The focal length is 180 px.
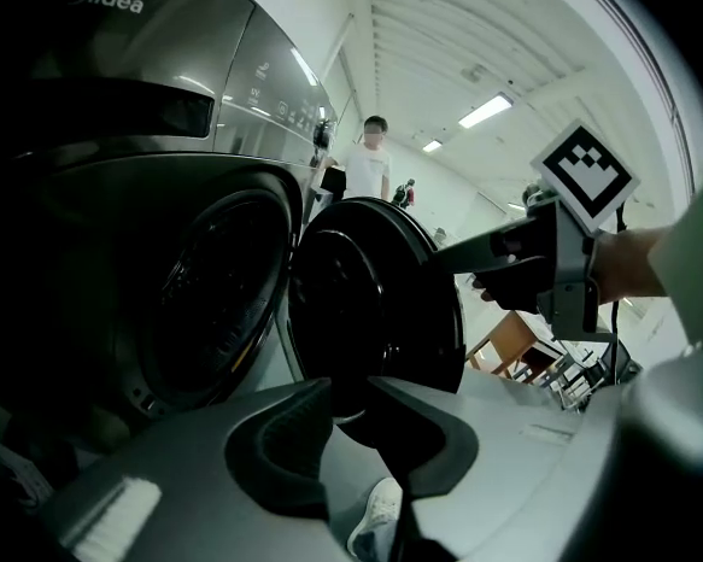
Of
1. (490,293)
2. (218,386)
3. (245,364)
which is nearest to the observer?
(490,293)

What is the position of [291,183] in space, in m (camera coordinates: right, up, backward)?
(-0.100, 0.164, -0.279)

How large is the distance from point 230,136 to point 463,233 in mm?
6588

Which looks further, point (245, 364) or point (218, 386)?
point (245, 364)

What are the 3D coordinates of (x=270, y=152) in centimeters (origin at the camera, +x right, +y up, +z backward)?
(-9.4, 15.2, -18.1)

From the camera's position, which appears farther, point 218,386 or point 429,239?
point 218,386

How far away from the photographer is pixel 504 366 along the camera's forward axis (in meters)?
1.132

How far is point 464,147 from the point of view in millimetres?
3210

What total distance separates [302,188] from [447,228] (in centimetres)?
612.5

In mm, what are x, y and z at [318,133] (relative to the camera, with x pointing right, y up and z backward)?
(-58, 269, -279)

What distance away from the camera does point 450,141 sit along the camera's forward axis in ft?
10.906

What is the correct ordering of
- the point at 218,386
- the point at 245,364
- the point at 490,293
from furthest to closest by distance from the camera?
the point at 245,364 → the point at 218,386 → the point at 490,293

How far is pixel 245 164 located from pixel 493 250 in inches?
9.50

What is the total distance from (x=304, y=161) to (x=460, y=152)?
5.162m

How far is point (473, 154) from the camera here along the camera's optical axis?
3301 millimetres

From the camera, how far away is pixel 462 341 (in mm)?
156

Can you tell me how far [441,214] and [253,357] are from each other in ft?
20.046

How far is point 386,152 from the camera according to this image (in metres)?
1.530

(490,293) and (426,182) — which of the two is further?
(426,182)

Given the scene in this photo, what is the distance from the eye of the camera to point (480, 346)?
142.0 cm

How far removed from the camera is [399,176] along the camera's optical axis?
488.4 centimetres

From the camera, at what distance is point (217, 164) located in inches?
4.63

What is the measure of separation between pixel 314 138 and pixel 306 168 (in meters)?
0.057
